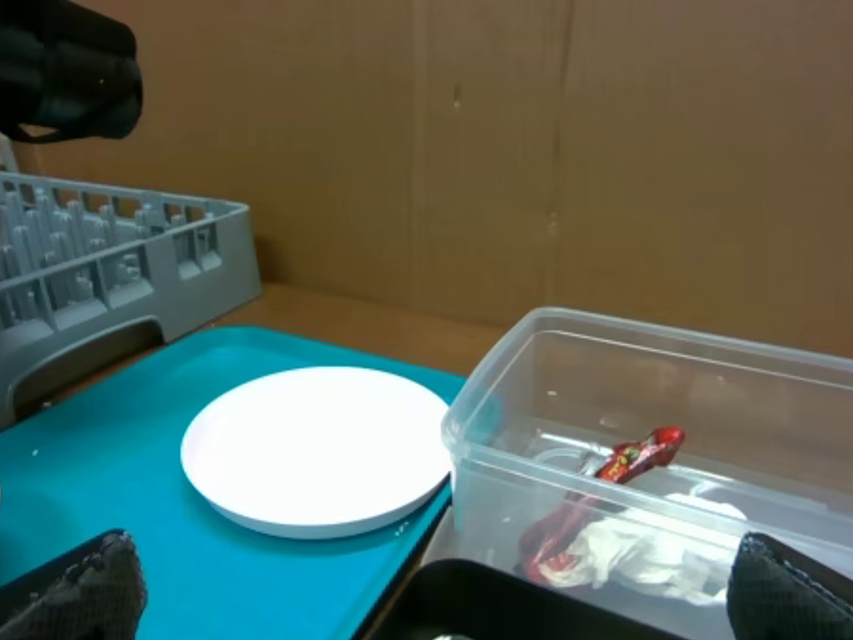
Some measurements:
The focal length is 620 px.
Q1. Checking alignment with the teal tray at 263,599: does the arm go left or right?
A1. To grasp the teal tray at 263,599, the jaws have to slide left.

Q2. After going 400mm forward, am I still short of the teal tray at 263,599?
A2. no

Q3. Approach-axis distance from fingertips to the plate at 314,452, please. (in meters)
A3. Looking down the gripper's axis, the fingertips are behind the plate at 314,452 by 0.280m.

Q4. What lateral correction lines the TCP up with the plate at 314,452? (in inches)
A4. The lateral offset of the plate at 314,452 from the gripper fingertips is 3.3in left.

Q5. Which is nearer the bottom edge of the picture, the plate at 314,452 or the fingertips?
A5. The fingertips are nearer the bottom of the picture than the plate at 314,452.

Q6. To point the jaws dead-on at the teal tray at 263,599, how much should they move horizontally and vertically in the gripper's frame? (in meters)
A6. In the gripper frame, pointing the fingers straight at the teal tray at 263,599 calls for a shift of 0.089m left and 0.182m down.

